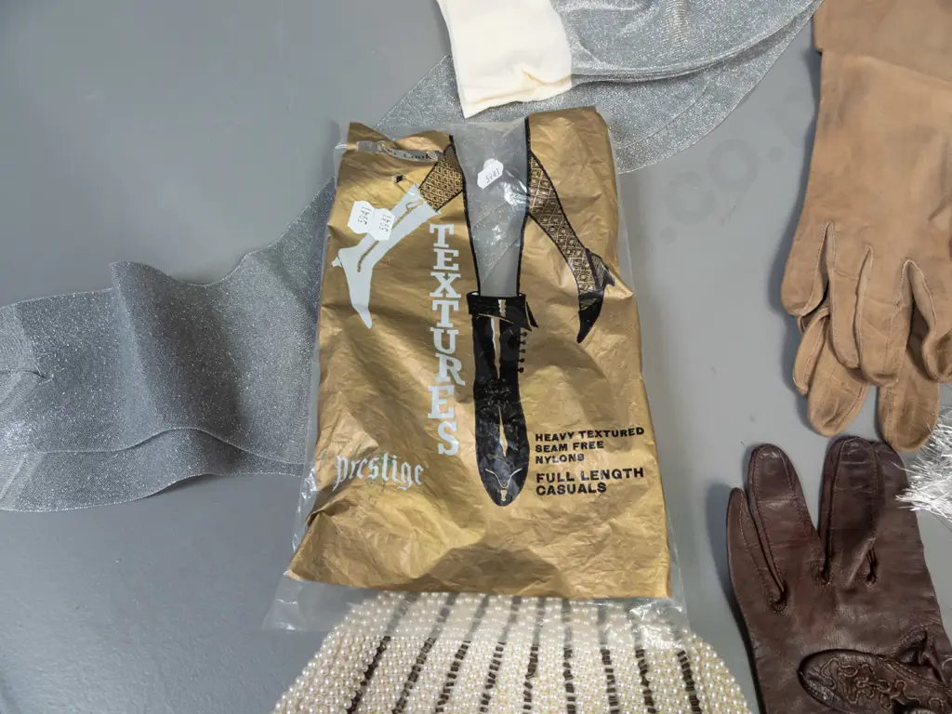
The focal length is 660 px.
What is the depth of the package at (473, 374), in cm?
37.2
